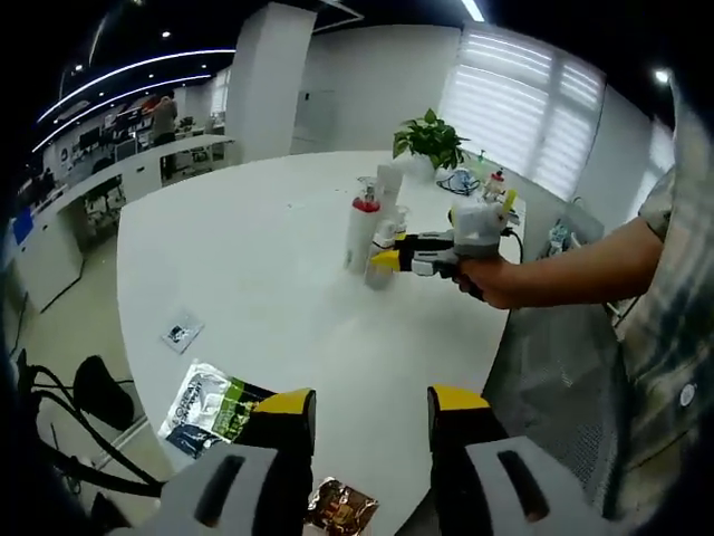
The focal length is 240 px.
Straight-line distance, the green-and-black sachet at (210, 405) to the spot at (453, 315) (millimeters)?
~378 millimeters

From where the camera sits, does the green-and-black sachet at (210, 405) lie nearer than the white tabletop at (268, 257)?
Yep.

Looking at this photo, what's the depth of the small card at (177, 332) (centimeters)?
It's 24.7 centimeters away.

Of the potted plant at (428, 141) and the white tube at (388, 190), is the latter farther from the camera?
Nope.

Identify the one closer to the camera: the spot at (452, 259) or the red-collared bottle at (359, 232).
The spot at (452, 259) is nearer.

